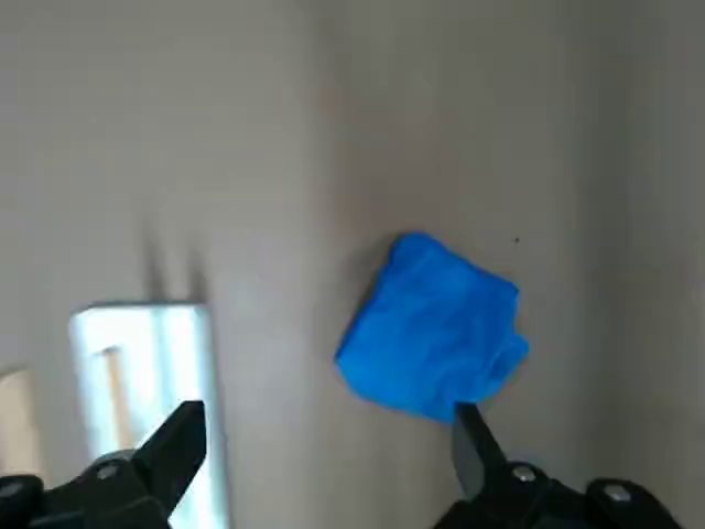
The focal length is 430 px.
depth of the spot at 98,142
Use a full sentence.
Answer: The z-distance from the camera to the spot at 98,142 is 32.0 centimeters.
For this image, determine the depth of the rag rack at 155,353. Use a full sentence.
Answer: The rag rack at 155,353 sits 34.7 centimeters from the camera.
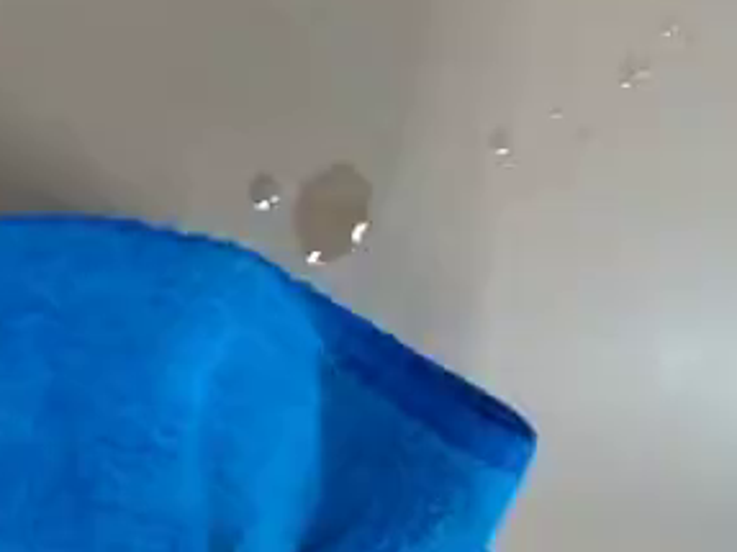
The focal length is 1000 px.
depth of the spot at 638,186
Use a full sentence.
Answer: The z-distance from the camera to the spot at 638,186 is 25.0 centimeters.
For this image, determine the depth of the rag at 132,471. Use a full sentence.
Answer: The rag at 132,471 sits 11.1 centimeters from the camera.
